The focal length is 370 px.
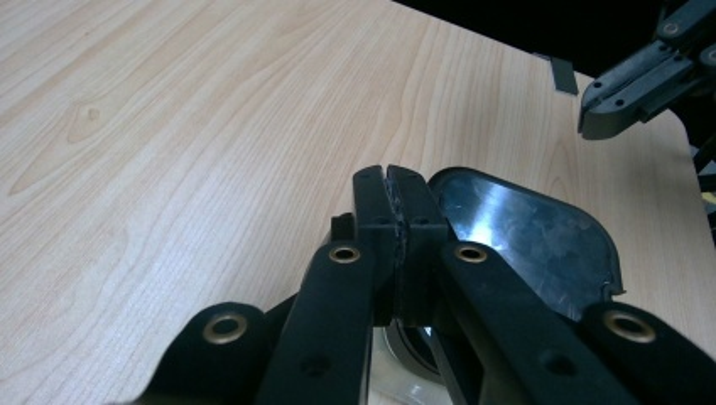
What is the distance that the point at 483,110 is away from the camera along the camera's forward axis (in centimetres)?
29.0

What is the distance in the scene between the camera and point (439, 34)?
0.330 m

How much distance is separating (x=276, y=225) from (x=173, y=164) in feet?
0.238

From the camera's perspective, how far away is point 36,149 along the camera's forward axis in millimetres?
205

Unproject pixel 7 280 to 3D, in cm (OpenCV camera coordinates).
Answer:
(-16.3, 3.6, 16.9)

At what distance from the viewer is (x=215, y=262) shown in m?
0.191

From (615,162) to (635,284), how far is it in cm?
10.3

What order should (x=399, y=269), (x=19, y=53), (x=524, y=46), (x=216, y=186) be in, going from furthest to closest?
(x=524, y=46), (x=19, y=53), (x=216, y=186), (x=399, y=269)

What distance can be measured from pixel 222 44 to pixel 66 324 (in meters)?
0.208

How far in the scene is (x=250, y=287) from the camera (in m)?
0.188

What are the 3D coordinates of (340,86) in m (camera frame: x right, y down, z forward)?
(-0.013, -0.087, 0.274)

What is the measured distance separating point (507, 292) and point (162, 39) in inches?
11.64

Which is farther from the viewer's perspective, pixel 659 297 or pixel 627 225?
pixel 627 225

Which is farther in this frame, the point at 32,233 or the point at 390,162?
the point at 390,162

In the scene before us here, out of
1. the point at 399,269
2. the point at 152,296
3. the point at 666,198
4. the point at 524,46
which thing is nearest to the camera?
the point at 399,269

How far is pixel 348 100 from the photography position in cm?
26.8

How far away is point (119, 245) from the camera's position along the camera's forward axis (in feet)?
0.612

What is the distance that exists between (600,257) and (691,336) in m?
0.174

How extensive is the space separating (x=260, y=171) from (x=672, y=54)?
20.7 centimetres

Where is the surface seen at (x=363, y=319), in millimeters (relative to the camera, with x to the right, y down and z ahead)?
(1, 19, 59)

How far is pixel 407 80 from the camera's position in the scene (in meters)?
0.291

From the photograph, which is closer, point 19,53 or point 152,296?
point 152,296

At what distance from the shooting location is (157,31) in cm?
26.9
